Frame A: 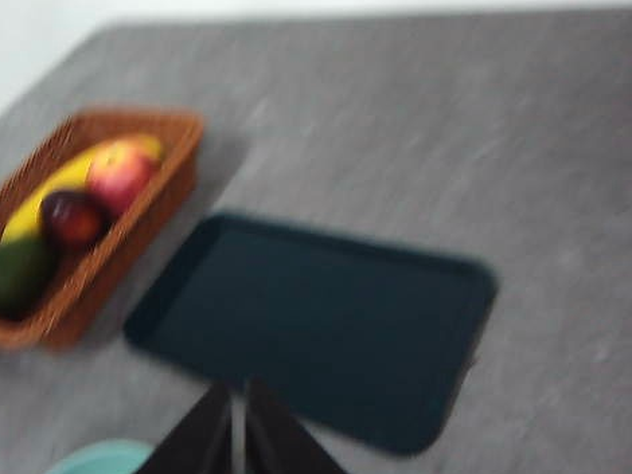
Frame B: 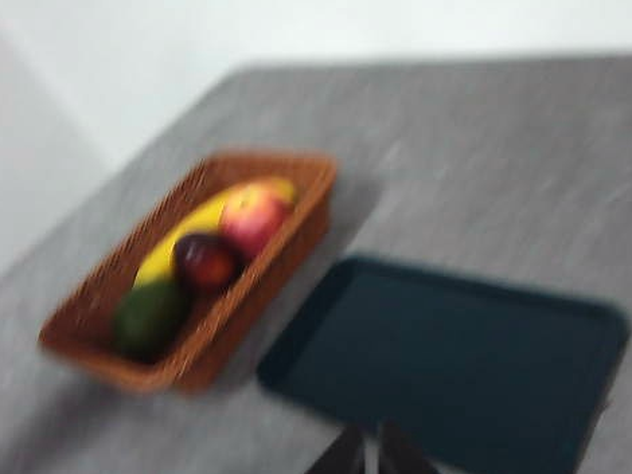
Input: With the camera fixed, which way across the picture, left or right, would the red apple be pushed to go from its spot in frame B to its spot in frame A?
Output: Left
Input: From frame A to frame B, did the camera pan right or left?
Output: Left
